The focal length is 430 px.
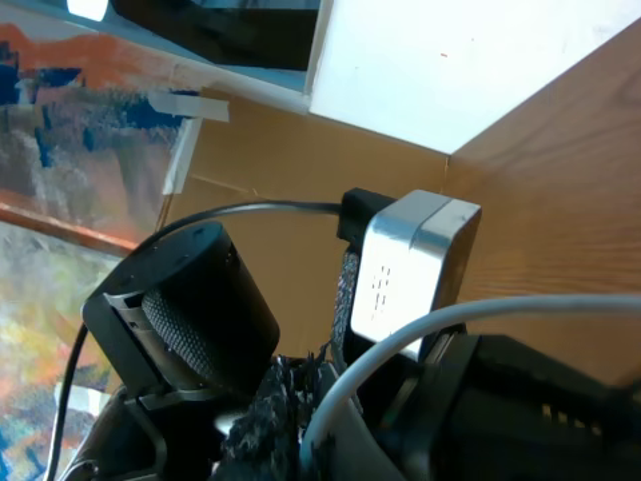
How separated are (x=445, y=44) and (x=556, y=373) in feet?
2.070

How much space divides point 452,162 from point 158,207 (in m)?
0.676

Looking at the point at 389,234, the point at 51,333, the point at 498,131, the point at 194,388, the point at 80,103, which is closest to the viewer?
the point at 389,234

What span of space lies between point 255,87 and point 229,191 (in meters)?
0.258

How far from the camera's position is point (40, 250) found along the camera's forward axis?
89.8 centimetres

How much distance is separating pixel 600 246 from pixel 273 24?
2.198ft

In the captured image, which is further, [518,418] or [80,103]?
[80,103]

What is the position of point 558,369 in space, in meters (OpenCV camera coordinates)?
(0.081, 0.044, 0.154)

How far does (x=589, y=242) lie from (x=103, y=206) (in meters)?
0.893

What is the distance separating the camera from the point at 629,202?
18.07 inches

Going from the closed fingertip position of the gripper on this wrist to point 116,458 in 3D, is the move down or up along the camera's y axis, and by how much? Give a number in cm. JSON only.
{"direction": "down", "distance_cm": 7.0}

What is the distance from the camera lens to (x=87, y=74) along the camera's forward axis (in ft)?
3.151

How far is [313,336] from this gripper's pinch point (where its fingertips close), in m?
0.880

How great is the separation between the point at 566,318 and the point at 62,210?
0.954 m

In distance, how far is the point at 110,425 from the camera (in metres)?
0.216

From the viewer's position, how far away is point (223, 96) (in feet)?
3.258

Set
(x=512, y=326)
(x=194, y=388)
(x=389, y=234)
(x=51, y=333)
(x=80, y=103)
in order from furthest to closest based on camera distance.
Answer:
(x=80, y=103)
(x=51, y=333)
(x=512, y=326)
(x=194, y=388)
(x=389, y=234)

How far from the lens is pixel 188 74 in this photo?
0.991 meters

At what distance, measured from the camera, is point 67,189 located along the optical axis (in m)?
0.922

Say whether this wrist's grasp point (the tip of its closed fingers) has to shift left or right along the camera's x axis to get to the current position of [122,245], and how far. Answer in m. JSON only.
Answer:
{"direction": "left", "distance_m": 0.431}

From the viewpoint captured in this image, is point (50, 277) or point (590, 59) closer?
point (590, 59)

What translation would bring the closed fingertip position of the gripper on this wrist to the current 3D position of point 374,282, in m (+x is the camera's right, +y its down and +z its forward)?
(0.024, -0.021, 0.041)

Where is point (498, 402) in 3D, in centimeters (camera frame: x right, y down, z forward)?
(5.7, 5.2, 14.5)

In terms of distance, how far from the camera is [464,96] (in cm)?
79.4

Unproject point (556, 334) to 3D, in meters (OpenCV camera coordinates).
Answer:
(0.263, 0.105, 0.505)

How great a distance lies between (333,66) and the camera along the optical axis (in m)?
0.811

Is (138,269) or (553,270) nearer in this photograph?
(138,269)
